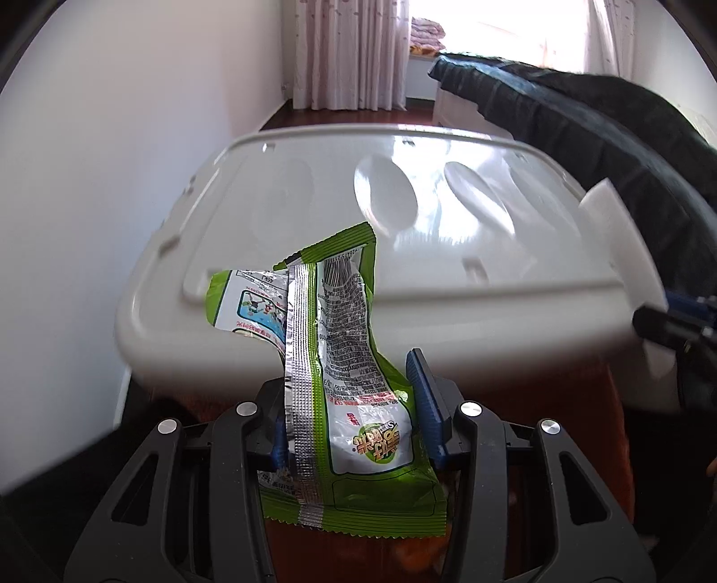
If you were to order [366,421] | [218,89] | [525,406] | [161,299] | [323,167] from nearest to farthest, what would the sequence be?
1. [366,421]
2. [161,299]
3. [525,406]
4. [323,167]
5. [218,89]

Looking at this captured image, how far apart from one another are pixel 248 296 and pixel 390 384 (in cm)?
5.9

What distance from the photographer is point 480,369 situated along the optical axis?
167 mm

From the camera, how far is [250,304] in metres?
0.089

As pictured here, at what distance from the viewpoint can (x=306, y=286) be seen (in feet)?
0.350

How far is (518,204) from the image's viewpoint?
307mm

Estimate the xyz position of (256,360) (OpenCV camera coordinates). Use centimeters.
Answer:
(-6.6, 4.4, 16.3)

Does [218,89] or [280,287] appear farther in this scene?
[218,89]

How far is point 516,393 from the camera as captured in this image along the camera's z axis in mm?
216

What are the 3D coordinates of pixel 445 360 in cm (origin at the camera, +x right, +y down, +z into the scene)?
(5.5, 4.4, 16.8)

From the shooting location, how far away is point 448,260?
0.233 m

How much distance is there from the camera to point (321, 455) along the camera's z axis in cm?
7.0

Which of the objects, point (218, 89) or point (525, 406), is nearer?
point (525, 406)

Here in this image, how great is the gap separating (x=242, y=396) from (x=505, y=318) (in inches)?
7.87

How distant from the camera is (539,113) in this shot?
0.454 metres

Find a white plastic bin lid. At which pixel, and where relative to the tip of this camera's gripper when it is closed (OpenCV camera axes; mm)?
[403, 215], offset (44, -112, 143)

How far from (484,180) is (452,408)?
357 millimetres

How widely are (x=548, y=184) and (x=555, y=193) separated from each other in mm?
28
